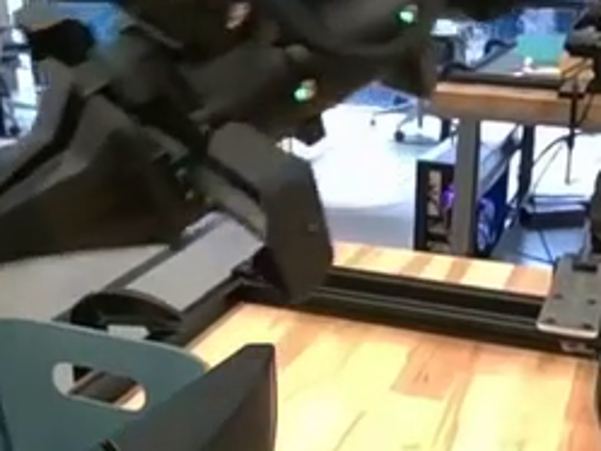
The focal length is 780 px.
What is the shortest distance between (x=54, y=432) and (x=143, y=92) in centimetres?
24.7

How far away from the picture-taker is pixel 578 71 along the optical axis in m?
2.013

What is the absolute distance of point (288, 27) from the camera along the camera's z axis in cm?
28.8

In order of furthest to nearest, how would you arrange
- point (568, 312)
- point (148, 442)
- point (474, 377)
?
point (568, 312) > point (474, 377) > point (148, 442)

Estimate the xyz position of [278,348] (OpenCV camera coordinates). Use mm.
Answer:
(-16, 104, 659)

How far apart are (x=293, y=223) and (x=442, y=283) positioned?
517 mm

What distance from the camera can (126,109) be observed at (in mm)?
278

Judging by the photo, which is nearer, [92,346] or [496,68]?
[92,346]

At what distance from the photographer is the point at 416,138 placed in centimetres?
454.9

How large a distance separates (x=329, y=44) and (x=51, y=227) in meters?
0.120

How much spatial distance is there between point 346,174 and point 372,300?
3239 millimetres

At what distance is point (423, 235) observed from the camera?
2616mm

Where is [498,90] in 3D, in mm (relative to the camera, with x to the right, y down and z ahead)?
(491, -332, 1898)

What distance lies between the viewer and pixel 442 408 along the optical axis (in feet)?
1.850

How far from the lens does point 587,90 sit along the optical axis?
1.823 metres

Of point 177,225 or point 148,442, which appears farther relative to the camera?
point 177,225

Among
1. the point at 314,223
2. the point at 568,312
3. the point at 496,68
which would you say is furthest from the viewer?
the point at 496,68

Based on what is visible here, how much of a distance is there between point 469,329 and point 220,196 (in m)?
0.445

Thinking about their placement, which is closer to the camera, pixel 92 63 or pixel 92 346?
pixel 92 63

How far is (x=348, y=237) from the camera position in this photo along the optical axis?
3110 mm

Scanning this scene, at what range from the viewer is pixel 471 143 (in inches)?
77.75

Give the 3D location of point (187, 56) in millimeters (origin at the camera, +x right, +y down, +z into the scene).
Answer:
(-39, -59, 277)

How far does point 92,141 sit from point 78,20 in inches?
2.87
